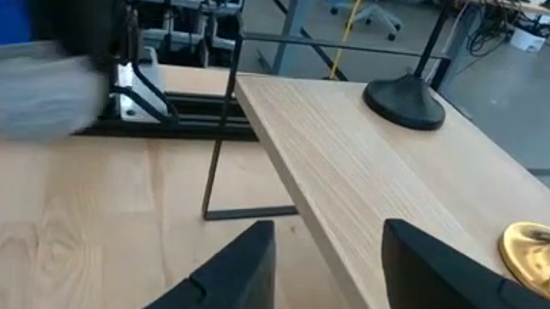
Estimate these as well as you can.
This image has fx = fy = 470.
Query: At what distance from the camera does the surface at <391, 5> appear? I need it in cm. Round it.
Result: ~446 cm
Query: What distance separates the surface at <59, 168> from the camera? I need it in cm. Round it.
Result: ~44 cm
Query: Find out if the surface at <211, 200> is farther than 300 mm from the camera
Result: yes
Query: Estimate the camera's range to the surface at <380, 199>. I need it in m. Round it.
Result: ~0.27 m
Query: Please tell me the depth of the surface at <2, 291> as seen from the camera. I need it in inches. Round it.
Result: ~13 in
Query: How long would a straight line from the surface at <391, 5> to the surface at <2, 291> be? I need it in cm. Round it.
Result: ~461 cm
